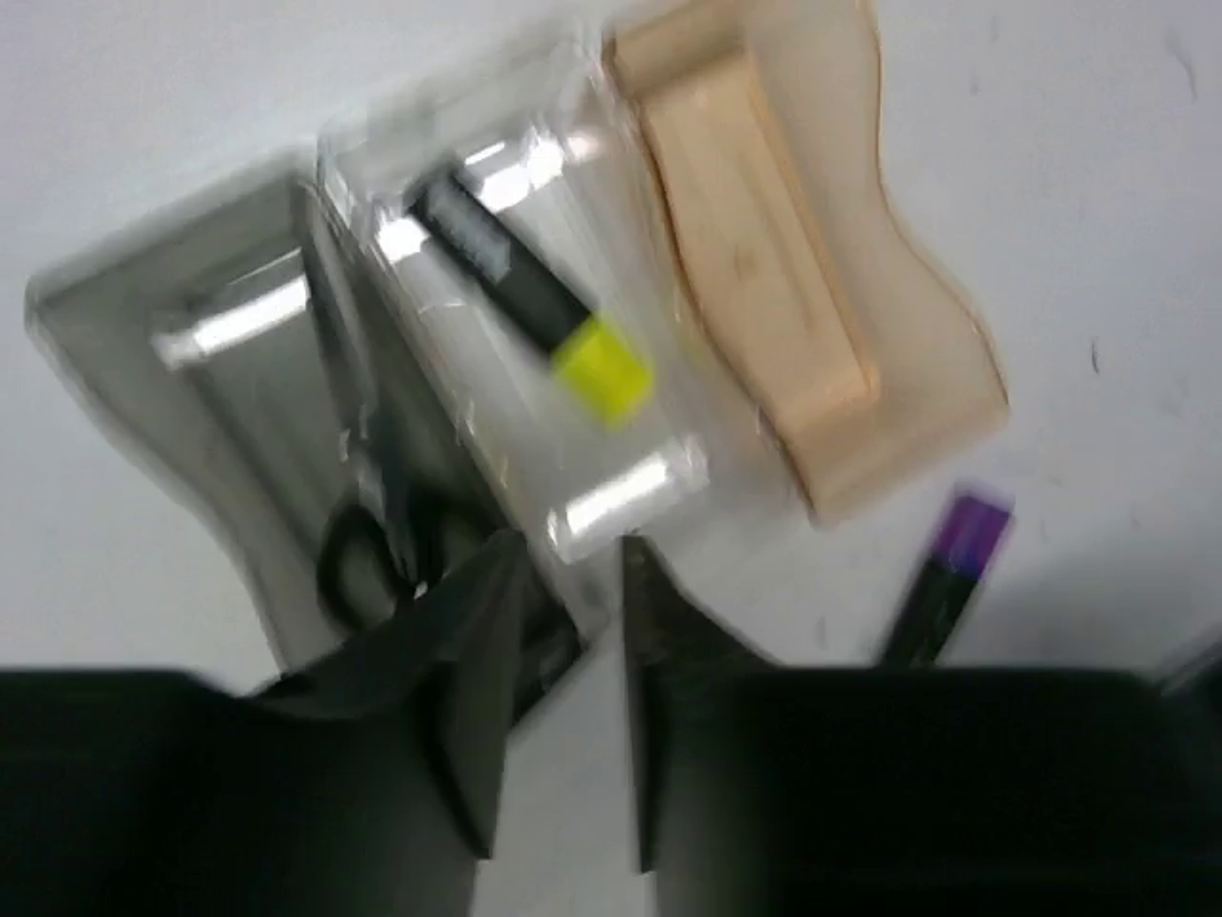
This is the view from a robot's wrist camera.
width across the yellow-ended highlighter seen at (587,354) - 2.2 cm
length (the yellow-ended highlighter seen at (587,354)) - 11.0 cm
